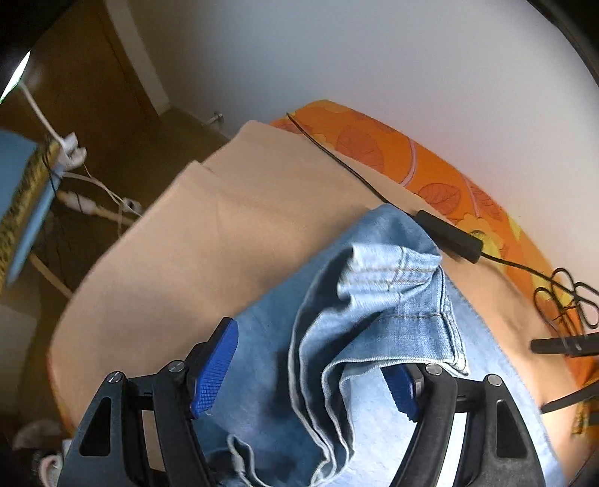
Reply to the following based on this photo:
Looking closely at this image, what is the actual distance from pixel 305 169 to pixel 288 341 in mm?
164

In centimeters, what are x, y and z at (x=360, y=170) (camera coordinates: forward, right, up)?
(22.3, 5.9, 9.3)

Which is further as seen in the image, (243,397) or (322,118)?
(322,118)

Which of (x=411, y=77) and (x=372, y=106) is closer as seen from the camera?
(x=411, y=77)

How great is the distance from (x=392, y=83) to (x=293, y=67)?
0.20 m

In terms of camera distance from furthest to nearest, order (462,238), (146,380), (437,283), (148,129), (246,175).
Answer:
(148,129) → (246,175) → (462,238) → (437,283) → (146,380)

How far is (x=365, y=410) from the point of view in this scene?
0.431 ft

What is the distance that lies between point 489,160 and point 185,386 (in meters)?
0.33

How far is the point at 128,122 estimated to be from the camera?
31.46 inches

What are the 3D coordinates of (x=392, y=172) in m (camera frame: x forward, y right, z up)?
(0.234, 0.100, 0.098)

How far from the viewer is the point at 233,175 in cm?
22.6

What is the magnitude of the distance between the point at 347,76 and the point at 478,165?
219mm

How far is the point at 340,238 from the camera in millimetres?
182

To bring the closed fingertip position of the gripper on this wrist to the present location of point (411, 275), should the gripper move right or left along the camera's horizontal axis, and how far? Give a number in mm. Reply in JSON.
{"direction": "right", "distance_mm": 65}

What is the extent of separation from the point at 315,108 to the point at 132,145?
1.11 m

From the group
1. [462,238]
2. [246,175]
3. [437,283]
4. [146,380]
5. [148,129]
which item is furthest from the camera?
[148,129]

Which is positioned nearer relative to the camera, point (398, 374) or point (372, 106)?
point (398, 374)

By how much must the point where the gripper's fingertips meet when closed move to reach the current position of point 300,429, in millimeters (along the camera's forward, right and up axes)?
(1, -3, -79)

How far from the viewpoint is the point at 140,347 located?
16.4 cm

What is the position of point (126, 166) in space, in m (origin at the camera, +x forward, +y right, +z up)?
(0.788, -0.827, 0.443)

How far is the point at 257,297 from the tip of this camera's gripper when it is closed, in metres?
0.06

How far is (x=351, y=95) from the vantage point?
11.07 inches

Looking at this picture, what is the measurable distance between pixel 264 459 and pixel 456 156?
1.191 feet

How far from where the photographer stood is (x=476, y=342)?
0.462ft

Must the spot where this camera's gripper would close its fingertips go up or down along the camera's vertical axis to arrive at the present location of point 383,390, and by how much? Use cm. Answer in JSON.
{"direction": "down", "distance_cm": 5.5}

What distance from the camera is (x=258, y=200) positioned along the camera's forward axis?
8.23 inches

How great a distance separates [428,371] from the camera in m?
0.07
